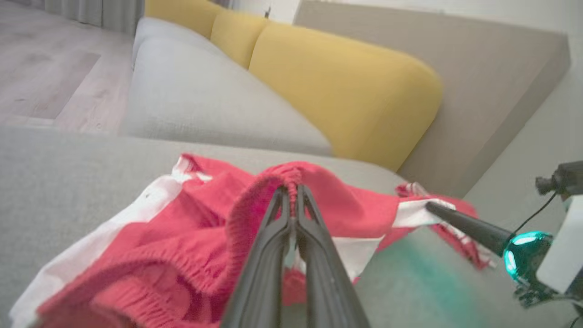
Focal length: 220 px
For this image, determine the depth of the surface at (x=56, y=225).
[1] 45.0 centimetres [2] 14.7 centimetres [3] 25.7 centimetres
[2]
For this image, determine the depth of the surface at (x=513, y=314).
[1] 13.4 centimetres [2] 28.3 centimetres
[2]
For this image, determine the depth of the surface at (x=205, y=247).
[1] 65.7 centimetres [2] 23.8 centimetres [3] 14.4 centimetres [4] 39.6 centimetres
[3]
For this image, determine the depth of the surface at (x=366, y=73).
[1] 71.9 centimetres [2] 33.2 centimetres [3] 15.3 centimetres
[1]
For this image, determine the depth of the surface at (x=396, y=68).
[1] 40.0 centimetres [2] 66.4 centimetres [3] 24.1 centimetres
[2]
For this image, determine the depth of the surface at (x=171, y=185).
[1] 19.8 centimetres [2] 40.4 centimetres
[1]
